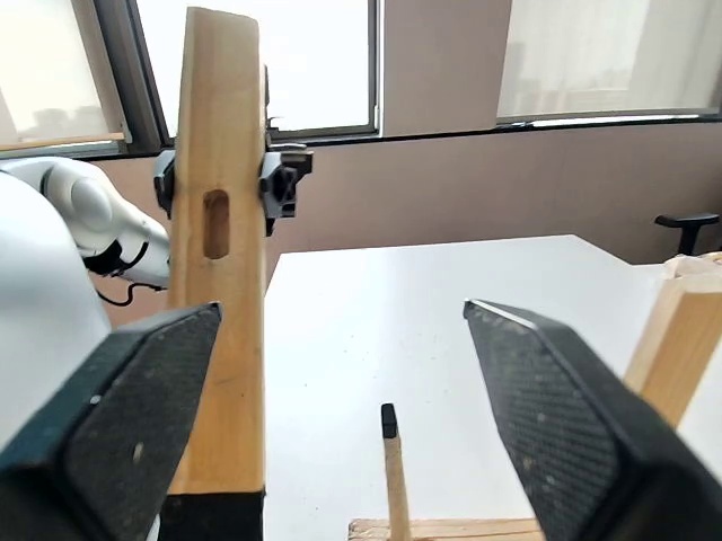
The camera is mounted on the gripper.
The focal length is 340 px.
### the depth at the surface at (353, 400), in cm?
Close to 42.8 cm.

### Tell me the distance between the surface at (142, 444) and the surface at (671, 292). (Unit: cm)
Straight line: 25.0 cm.

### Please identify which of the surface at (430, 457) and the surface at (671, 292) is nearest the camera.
the surface at (671, 292)

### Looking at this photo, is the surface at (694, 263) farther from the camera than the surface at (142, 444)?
yes

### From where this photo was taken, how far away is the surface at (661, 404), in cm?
It's about 20.4 cm away.

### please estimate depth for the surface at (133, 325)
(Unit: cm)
The surface at (133, 325) sits about 7.4 cm away.

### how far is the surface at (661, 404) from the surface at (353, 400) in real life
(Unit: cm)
My estimate is 29.9 cm.

